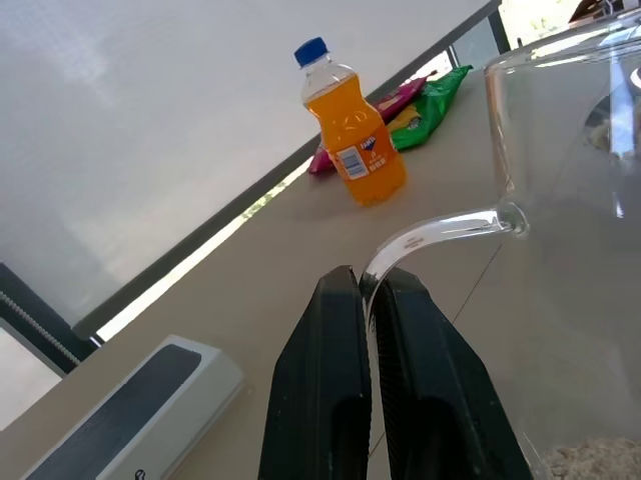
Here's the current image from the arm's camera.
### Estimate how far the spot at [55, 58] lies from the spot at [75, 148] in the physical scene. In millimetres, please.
roughly 127 millimetres

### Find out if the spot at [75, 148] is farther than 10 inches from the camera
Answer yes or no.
yes

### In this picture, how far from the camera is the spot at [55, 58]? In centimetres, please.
roughly 55.6 centimetres

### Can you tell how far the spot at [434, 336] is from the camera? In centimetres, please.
roughly 6.8 centimetres

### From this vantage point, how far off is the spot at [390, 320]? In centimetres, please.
roughly 7.4 centimetres

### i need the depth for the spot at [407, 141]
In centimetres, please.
roughly 48.7 centimetres

